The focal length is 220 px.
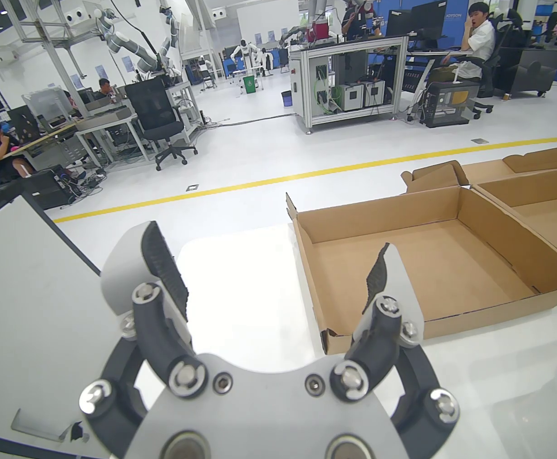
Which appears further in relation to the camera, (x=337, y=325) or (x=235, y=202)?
(x=235, y=202)

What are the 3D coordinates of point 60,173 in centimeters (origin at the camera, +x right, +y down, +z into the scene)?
(-275.7, -70.9, 248.0)

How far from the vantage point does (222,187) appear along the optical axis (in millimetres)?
2165

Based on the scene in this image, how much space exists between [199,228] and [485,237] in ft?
5.52

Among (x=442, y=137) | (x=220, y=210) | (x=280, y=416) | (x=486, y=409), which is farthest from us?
(x=442, y=137)

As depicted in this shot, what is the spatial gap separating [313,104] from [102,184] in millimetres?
3045

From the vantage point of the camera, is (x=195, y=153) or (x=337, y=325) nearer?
(x=337, y=325)

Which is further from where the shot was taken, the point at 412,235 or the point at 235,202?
the point at 235,202

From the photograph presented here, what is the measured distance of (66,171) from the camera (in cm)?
269.0

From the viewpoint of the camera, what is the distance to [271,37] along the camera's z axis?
5196 millimetres

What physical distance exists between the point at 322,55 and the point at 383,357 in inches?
125.48

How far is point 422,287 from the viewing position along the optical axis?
0.32 m

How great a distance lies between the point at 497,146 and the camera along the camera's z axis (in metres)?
2.07

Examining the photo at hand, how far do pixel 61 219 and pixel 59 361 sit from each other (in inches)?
109.35

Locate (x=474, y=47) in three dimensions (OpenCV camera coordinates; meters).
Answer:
(2.139, -1.982, 2.205)

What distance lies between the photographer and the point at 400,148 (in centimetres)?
225.0

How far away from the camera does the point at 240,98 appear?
4976 millimetres

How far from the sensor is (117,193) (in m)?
2.49

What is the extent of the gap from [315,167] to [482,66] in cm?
242.9

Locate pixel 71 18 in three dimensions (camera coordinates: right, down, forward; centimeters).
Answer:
(-302.4, -310.8, 264.6)

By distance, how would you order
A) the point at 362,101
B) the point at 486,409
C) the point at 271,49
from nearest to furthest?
the point at 486,409 < the point at 362,101 < the point at 271,49

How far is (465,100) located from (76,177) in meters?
5.21

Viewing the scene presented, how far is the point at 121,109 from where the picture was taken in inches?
112.92
